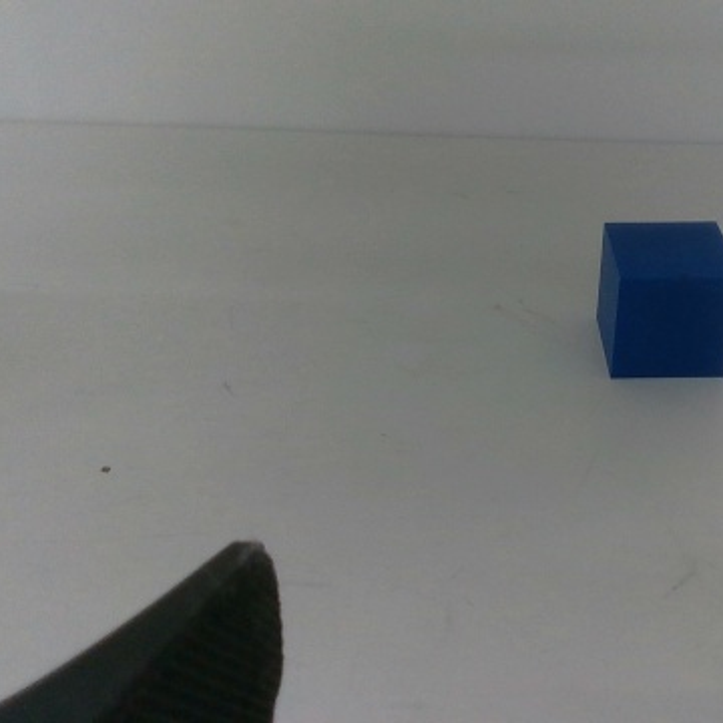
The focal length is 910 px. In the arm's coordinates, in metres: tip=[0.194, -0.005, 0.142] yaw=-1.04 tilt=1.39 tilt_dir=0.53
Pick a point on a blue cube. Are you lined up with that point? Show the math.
Blue cube: at (669, 298)
Spot straight below the gripper: below the picture
Gap right in the picture ≈ 0.062 m
Gap up in the picture ≈ 0.252 m
Picture right, in the arm's axes = (cos(yaw), sin(yaw)) = (cos(-1.04), sin(-1.04)) = (0.506, -0.862)
Picture up, in the arm's axes = (-sin(yaw), cos(yaw)) = (0.862, 0.506)
Move = gap right · picture right + gap up · picture up = 0.062 · (0.506, -0.862) + 0.252 · (0.862, 0.506) = (0.249, 0.074) m
Target = tip + move = (0.194, -0.005) + (0.249, 0.074) = (0.443, 0.069) m
Length of the move = √(0.249² + 0.074²) = 0.260 m
Lined up (within 0.02 m)? 0.260 ≥ 0.02, so no
